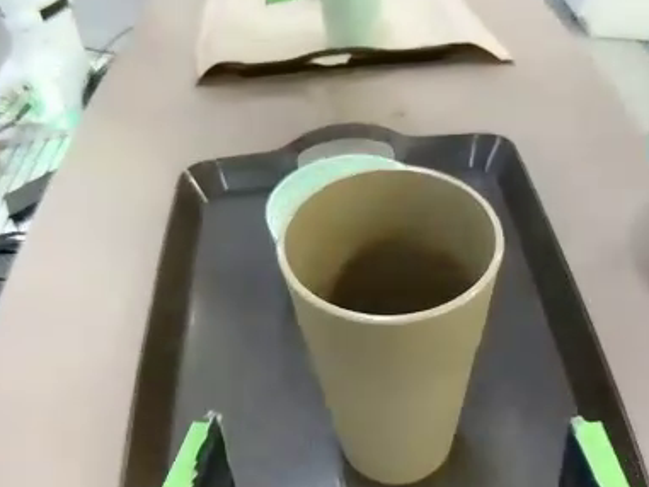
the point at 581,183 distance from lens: 494mm
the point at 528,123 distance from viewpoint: 567mm
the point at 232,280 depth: 450mm
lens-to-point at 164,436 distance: 355mm
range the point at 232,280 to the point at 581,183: 300mm
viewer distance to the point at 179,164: 576mm
